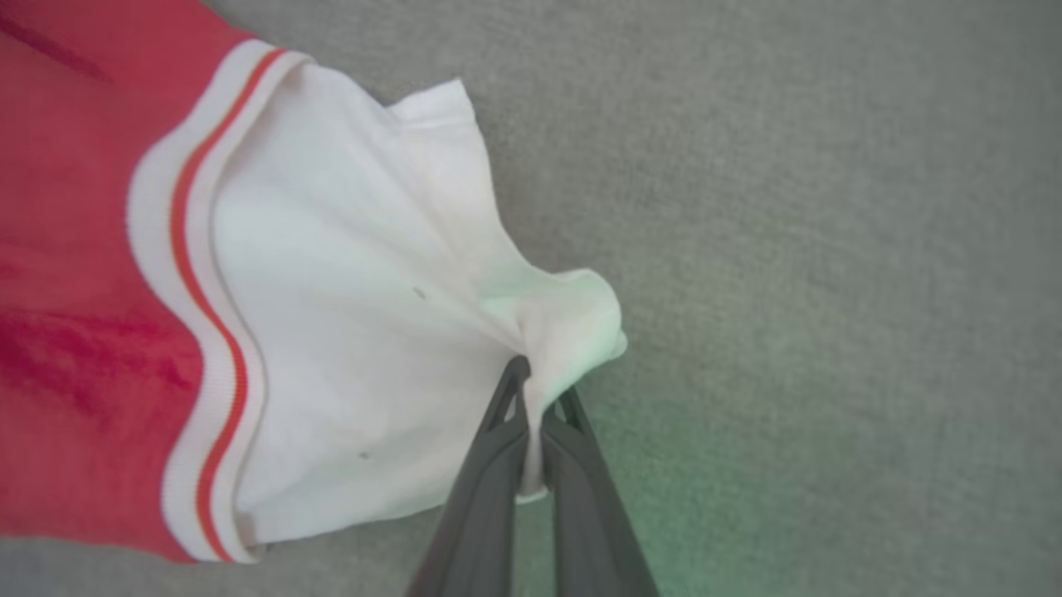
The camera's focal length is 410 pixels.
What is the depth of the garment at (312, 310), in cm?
10.7
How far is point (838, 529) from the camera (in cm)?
10.3
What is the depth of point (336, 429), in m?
0.095
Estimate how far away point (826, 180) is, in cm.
12.3
